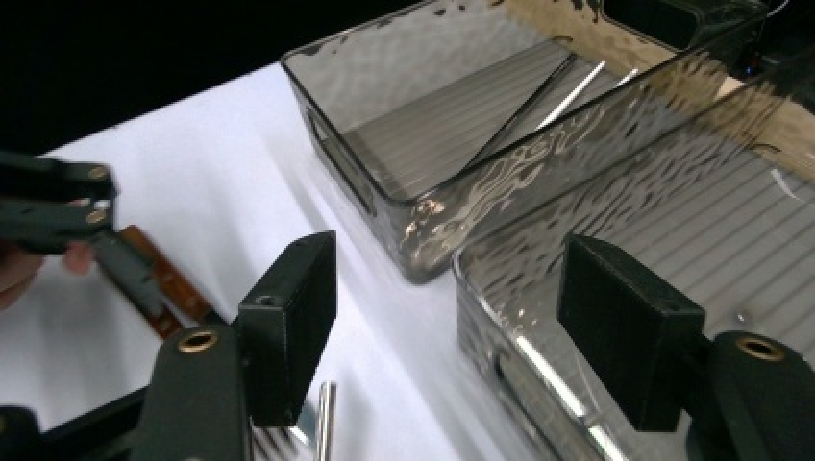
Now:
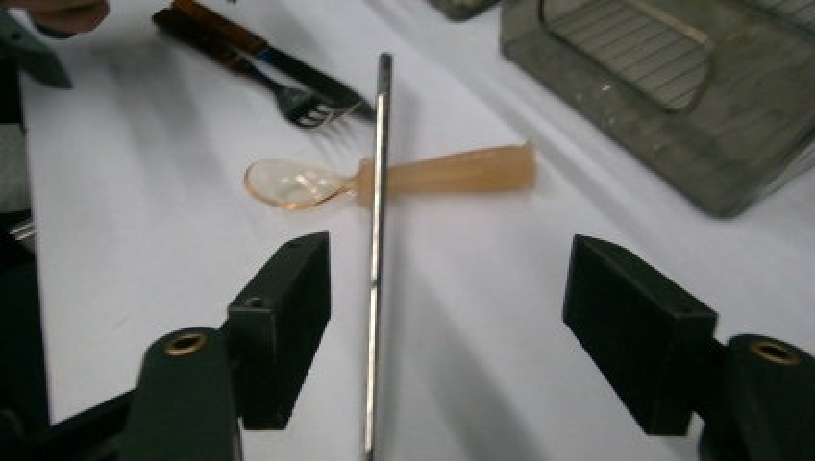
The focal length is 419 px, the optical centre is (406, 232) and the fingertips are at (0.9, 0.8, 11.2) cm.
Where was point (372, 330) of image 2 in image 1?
out of view
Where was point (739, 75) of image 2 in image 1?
out of view
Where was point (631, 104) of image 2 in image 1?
out of view
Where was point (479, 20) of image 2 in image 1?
[437, 284]
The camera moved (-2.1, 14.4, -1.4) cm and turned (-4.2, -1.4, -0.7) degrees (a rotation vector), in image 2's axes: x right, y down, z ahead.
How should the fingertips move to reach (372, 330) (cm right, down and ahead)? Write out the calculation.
Same point in image 1: out of view, so can't triangulate
Estimated depth: about 16.0 cm
Right of the camera = (x - centre x) * depth / focal length = (372 - 406) * 16.0 / 419 = -1.3 cm
Down from the camera = (y - centre y) * depth / focal length = (330 - 232) * 16.0 / 419 = 3.7 cm
From the fingertips = (right, down, depth) - fingertips = (-1.3, 3.7, 16.0) - (0.9, 0.8, 11.2) = (-2.2, 2.9, 4.8) cm
Would the fingertips close on that exact spot? no
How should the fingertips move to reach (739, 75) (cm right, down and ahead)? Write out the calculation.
Same point in image 1: out of view, so can't triangulate
Estimated depth: about 13.1 cm
Right of the camera = (x - centre x) * depth / focal length = (739 - 406) * 13.1 / 419 = 10.4 cm
Down from the camera = (y - centre y) * depth / focal length = (75 - 232) * 13.1 / 419 = -4.9 cm
From the fingertips = (right, down, depth) - fingertips = (10.4, -4.9, 13.1) - (0.9, 0.8, 11.2) = (9.5, -5.7, 1.9) cm
Would the fingertips close on that exact spot? no
